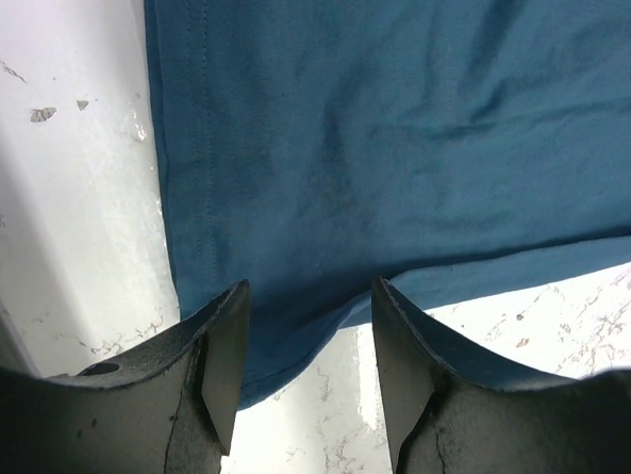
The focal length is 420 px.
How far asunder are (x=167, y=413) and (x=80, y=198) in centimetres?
14.1

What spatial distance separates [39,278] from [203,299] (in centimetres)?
7.3

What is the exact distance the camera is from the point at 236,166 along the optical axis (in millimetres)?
186

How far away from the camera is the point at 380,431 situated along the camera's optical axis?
0.29 meters

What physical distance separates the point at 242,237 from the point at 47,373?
0.391 ft

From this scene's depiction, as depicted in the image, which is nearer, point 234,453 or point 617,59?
point 617,59

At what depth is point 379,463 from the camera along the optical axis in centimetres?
30.6

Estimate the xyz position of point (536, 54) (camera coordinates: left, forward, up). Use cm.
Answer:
(-10.8, 20.1, 8.9)

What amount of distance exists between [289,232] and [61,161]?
0.10 m

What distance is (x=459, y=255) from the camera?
240 millimetres

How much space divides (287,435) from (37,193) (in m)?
0.20

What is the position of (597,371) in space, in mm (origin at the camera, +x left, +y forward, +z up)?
(-225, 330, -107)

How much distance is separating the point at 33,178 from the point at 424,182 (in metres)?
0.18

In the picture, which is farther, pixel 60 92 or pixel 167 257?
pixel 167 257

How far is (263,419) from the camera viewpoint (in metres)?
0.26

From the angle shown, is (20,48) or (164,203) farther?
(164,203)

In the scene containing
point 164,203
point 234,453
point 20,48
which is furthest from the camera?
point 234,453

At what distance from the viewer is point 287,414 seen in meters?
0.26

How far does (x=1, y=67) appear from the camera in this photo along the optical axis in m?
0.15

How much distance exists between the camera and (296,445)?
0.902 feet

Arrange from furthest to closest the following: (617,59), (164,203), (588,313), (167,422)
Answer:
1. (588,313)
2. (617,59)
3. (164,203)
4. (167,422)

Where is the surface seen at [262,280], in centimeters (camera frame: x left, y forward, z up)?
(2.7, 21.3, -2.2)

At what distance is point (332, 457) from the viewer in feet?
0.95
